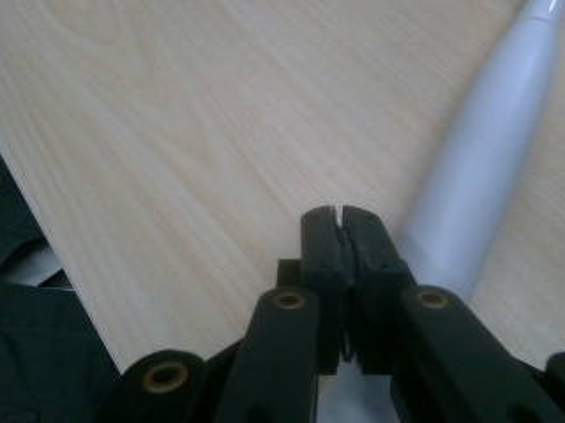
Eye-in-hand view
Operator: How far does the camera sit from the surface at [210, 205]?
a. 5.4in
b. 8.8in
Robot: a
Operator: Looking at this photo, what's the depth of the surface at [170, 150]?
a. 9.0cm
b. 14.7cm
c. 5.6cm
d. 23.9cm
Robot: b
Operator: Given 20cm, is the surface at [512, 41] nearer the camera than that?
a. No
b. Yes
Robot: b
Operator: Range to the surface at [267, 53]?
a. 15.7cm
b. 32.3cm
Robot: a
